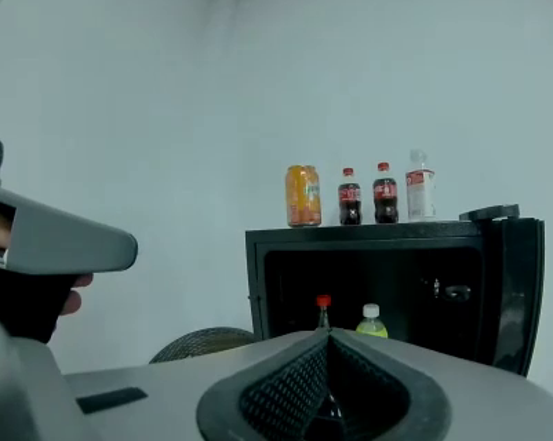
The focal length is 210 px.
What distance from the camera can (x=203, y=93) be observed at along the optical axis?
0.989 m

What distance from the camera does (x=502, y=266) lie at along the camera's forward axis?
133 mm

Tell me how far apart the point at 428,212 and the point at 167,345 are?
1.062 m

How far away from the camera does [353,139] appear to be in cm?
63.8

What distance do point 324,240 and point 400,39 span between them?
0.862 metres

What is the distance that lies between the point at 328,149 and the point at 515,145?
2.092 ft

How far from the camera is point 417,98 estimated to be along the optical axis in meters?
0.529

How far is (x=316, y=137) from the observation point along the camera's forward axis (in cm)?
70.5

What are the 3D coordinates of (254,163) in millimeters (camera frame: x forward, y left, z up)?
(830, 92, 226)

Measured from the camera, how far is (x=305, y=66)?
2.420 ft

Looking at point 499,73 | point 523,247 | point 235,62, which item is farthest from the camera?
point 235,62

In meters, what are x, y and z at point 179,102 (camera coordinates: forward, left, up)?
(0.922, 0.479, 0.551)

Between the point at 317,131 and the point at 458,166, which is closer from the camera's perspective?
the point at 458,166

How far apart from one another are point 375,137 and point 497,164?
409 millimetres

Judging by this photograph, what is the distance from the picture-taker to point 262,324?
336 millimetres

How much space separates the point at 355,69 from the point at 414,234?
729 mm

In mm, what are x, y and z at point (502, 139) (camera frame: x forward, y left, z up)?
(386, -686, 272)

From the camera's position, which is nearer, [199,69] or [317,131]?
[317,131]

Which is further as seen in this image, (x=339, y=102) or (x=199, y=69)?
(x=199, y=69)

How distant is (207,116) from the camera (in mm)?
968

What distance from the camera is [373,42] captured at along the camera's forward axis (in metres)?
0.605

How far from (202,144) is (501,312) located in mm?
1130

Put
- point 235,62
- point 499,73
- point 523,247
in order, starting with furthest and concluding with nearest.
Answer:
1. point 235,62
2. point 499,73
3. point 523,247
